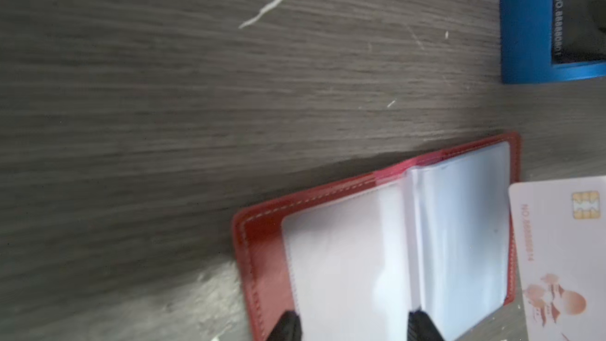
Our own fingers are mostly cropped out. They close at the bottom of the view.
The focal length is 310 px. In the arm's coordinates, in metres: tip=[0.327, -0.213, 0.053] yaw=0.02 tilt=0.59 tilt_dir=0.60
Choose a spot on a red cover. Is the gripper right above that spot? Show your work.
Red cover: pixel (258, 242)
Where the gripper would land: (298, 276)
Gap right in the image ~ -0.016 m
Gap up in the image ~ 0.017 m
Image right, in the arm's axes = (cos(yaw), sin(yaw)) = (cos(0.02), sin(0.02)) = (1.000, 0.020)
Image up, in the arm's axes = (-sin(yaw), cos(yaw)) = (-0.020, 1.000)
Move = gap right * image right + gap up * image up = -0.016 * (1.000, 0.020) + 0.017 * (-0.020, 1.000) = (-0.016, 0.017) m
New position = tip + move = (0.327, -0.213) + (-0.016, 0.017) = (0.311, -0.196) m
Distance to move = sqrt((-0.016)**2 + 0.017**2) = 0.023 m
Lined up (within 0.02 m)? 0.023 >= 0.02, so no
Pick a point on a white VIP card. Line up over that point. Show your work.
White VIP card: pixel (597, 227)
Where the gripper would land: (298, 276)
Gap right in the image ~ 0.101 m
Gap up in the image ~ 0.021 m
Image right, in the arm's axes = (cos(yaw), sin(yaw)) = (cos(0.02), sin(0.02)) = (1.000, 0.020)
Image up, in the arm's axes = (-sin(yaw), cos(yaw)) = (-0.020, 1.000)
Move = gap right * image right + gap up * image up = 0.101 * (1.000, 0.020) + 0.021 * (-0.020, 1.000) = (0.101, 0.023) m
New position = tip + move = (0.327, -0.213) + (0.101, 0.023) = (0.428, -0.190) m
Distance to move = sqrt(0.101**2 + 0.023**2) = 0.104 m
Lined up before the move (within 0.02 m)? 0.104 >= 0.02, so no
